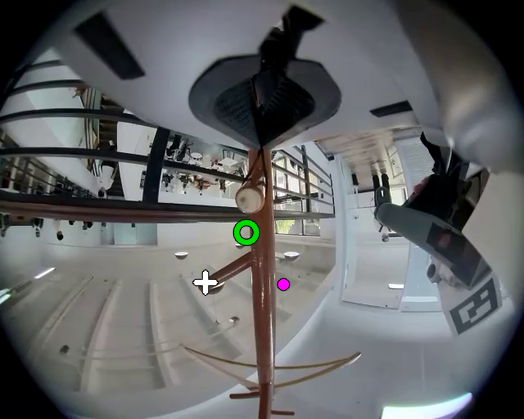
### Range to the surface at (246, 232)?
7.40 m

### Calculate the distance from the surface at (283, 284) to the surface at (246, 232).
4.01 m

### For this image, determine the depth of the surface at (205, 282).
0.15 m

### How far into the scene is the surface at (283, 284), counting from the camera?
4.03 m

